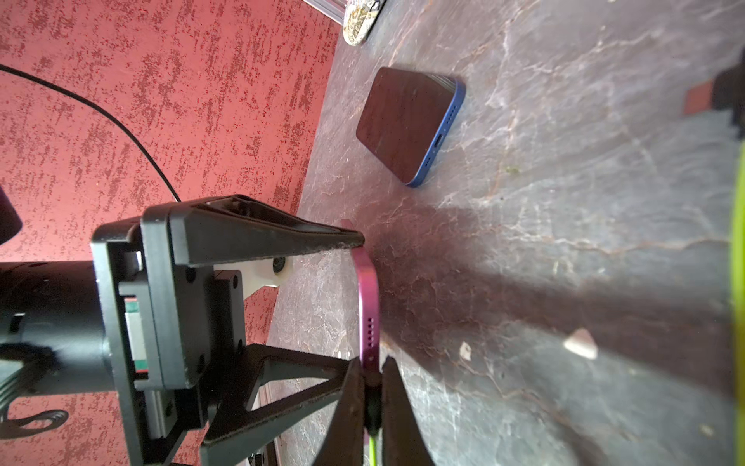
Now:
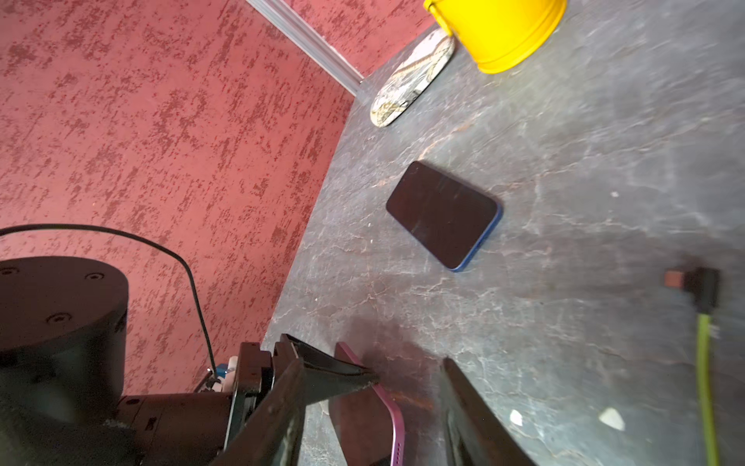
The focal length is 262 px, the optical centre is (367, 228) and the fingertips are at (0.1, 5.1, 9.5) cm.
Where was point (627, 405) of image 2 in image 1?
[605, 321]
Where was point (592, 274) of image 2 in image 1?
[570, 137]
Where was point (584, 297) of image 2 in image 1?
[556, 174]
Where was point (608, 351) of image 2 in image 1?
[583, 246]
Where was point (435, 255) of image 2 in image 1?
[394, 173]
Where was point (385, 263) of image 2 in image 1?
[357, 197]
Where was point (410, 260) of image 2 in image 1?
[377, 187]
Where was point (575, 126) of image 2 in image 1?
out of view
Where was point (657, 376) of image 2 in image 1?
[655, 271]
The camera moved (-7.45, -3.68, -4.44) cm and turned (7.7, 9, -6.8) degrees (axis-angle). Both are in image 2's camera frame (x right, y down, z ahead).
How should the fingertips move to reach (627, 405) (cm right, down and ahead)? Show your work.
In image 1: (605, 321)
Lens distortion: small
Without the rotation = (605, 321) rotated by (-7.7, -9, 6.8) degrees = (537, 373)
Parallax in x = 537 - 627 = -90 px
Pixels from centre = 537 - 367 = 170 px
Depth = (focal length × move right - pixels from centre × move ahead) / parallax = (262 × (-7.45) - 170 × (-4.44)) / (-90) = (-1951.9 - (-754.8)) / (-90) = -1197.1 / (-90) = 13.3 cm
Right of the camera ≈ 13.2 cm
Down from the camera ≈ 8.4 cm
Offset = (right, down, depth) - fingertips = (13.2, 8.4, 13.3) - (0.1, 5.1, 9.5) = (13.1, 3.3, 3.8) cm
Between the fingers? no
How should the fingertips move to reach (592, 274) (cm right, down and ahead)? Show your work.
In image 1: (570, 137)
Lens distortion: small
Without the rotation = (570, 137) rotated by (-7.7, -9, 6.8) degrees = (512, 201)
Parallax in x = 512 - 592 = -80 px
Pixels from centre = 512 - 367 = 145 px
Depth = (focal length × move right - pixels from centre × move ahead) / parallax = (262 × (-7.45) - 145 × (-4.44)) / (-80) = (-1951.9 - (-643.8)) / (-80) = -1308.1 / (-80) = 16.4 cm
Right of the camera ≈ 14.1 cm
Down from the camera ≈ 2.7 cm
Offset = (right, down, depth) - fingertips = (14.1, 2.7, 16.4) - (0.1, 5.1, 9.5) = (14.0, -2.4, 6.9) cm
Between the fingers? no
